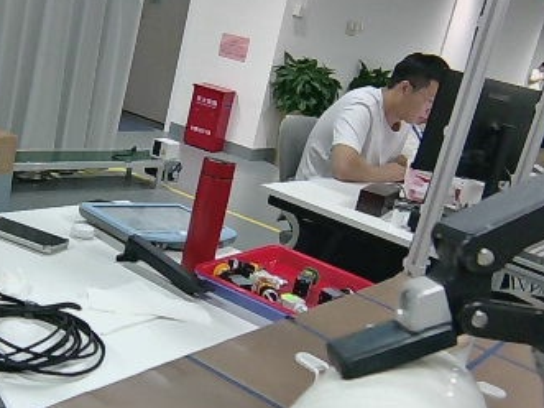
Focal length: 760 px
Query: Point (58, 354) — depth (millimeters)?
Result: Approximately 992 mm.
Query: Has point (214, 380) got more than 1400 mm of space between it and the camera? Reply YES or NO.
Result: NO
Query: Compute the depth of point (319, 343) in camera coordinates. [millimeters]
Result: The depth is 1097 mm.
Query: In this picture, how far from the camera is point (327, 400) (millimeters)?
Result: Approximately 241 mm.
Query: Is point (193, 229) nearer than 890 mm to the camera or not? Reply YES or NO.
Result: NO
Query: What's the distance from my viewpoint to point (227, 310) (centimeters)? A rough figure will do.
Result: About 132 cm.
